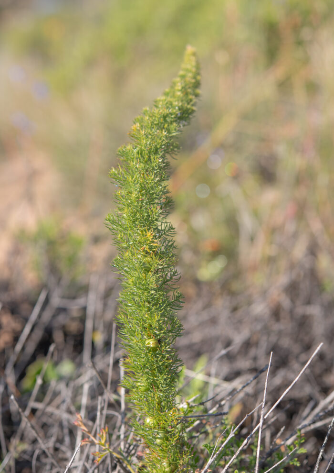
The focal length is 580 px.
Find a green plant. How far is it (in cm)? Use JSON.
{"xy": [152, 270], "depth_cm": 47.6}
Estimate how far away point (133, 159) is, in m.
0.48
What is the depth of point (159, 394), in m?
0.48
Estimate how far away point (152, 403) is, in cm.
47.7
